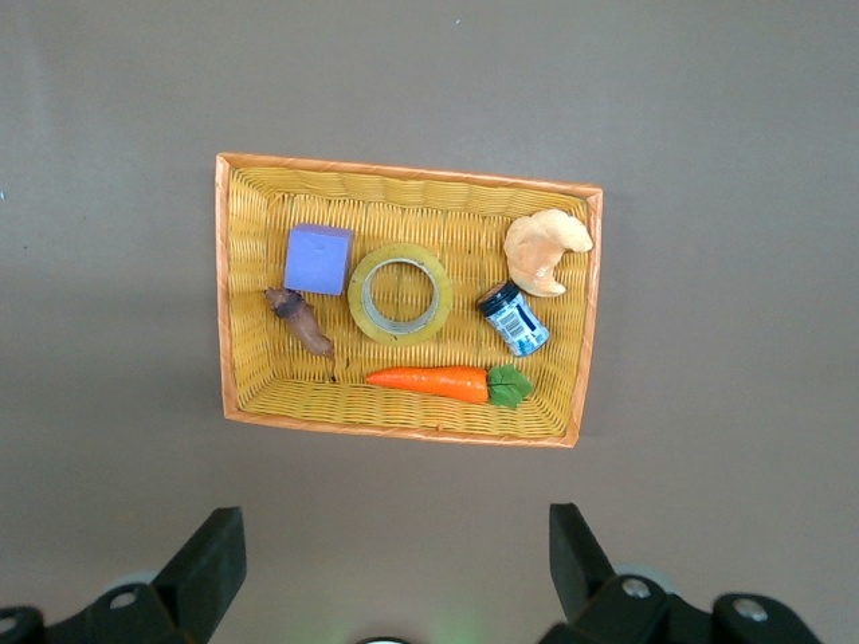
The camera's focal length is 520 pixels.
| L/R offset to the carrot at (463, 383) | right by 49 mm |
| the tape L-R distance from jaws | left by 32 mm |
| fingertips → the can | 413 mm |
| gripper advance to level with the carrot at (463, 383) | 412 mm |
